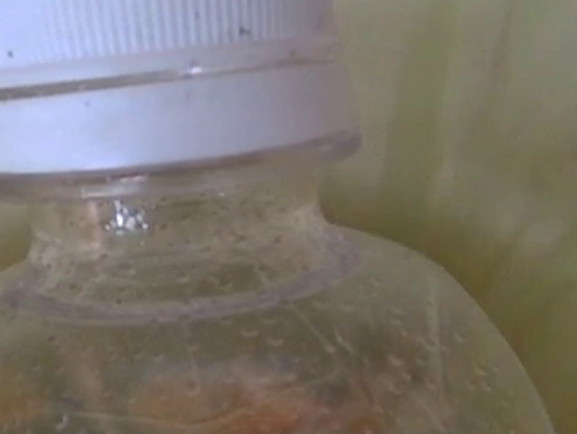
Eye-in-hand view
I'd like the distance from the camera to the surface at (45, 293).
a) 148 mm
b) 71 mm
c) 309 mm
b)
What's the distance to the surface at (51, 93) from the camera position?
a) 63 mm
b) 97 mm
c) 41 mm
a)
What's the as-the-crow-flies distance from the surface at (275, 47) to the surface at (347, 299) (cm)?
2.5 cm
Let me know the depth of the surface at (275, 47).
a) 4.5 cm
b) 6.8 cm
b)
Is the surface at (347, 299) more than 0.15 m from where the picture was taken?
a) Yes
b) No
b)
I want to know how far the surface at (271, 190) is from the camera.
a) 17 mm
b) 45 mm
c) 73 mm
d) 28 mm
c)
